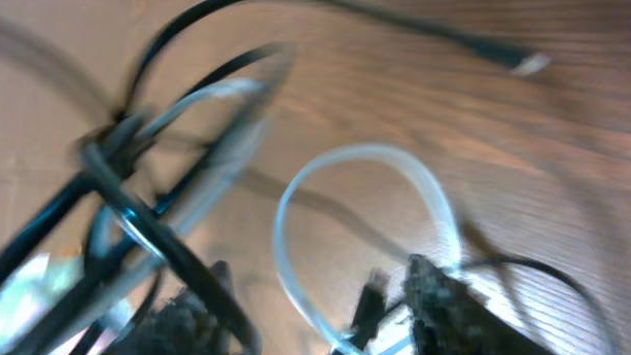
Tell me the distance from the viewpoint to point (377, 196). Roughly is fine. 0.30 m
Tell me the distance from the camera to point (474, 69). Roughly is fine. 0.25 m
Point (569, 163) closer than 0.3 m to the lens? yes
